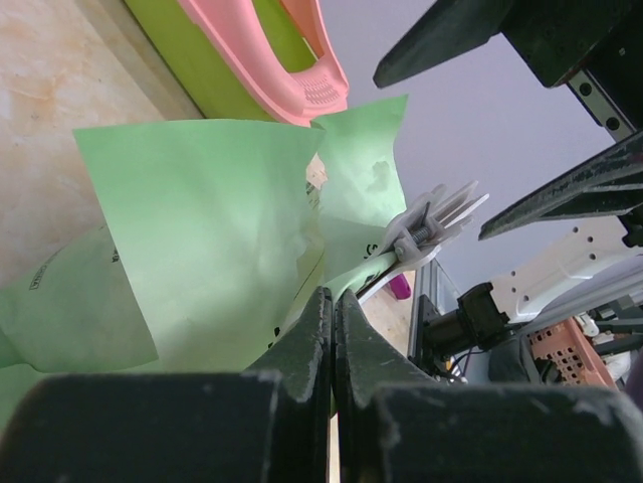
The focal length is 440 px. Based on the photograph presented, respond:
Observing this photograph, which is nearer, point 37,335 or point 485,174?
point 37,335

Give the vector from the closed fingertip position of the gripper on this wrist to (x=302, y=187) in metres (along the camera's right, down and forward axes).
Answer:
(-0.012, -0.042, 0.038)

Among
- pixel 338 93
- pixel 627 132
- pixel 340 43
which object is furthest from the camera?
pixel 340 43

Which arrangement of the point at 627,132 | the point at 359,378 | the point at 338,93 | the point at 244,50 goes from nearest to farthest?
the point at 359,378
the point at 627,132
the point at 244,50
the point at 338,93

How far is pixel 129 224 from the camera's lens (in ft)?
0.398

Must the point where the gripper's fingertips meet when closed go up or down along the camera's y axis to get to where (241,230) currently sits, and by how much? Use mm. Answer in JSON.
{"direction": "up", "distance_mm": 23}

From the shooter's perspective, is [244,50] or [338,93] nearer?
[244,50]

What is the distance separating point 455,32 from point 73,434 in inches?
7.67

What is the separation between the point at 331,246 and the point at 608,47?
5.77 inches

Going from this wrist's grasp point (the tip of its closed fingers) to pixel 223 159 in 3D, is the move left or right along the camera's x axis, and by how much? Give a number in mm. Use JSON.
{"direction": "left", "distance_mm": 38}

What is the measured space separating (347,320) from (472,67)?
79.2 centimetres

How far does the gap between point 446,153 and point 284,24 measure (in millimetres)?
398

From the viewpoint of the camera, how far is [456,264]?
3.135 feet

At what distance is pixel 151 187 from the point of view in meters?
0.127

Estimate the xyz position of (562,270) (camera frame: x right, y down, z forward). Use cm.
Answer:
(28.7, 3.4, 50.6)

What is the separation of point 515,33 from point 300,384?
20.4 cm

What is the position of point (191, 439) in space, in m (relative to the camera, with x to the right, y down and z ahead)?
(-0.009, 0.014, 0.031)

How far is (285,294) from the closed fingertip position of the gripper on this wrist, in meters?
0.028

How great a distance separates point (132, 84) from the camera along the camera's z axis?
40.4cm

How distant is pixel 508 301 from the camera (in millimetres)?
574

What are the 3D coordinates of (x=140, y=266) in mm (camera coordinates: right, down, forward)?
(-50, 7, 122)

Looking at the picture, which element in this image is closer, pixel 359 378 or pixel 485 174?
pixel 359 378

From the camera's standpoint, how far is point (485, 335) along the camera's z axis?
1.966ft

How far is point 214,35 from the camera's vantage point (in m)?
0.399

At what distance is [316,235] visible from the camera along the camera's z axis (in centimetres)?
19.3

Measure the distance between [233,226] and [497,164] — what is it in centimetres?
80.2

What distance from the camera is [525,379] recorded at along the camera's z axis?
2.586 ft
